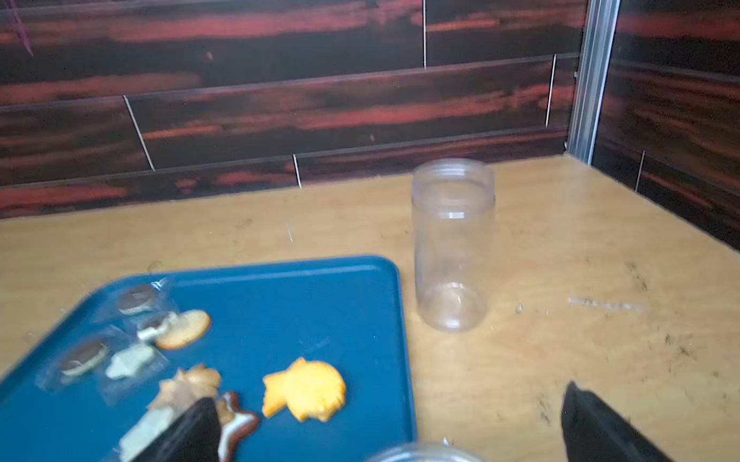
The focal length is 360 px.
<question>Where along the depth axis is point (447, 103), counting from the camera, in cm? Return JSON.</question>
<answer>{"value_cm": 58.4}</answer>
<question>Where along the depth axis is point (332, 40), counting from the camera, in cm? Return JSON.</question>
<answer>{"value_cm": 52.6}</answer>
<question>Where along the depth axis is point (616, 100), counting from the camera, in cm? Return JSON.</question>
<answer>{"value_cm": 55.0}</answer>
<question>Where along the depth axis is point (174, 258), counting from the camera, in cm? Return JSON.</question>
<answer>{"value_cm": 44.5}</answer>
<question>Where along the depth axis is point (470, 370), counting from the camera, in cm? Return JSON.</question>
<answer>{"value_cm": 27.0}</answer>
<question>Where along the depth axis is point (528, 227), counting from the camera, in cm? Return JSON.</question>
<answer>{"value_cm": 43.1}</answer>
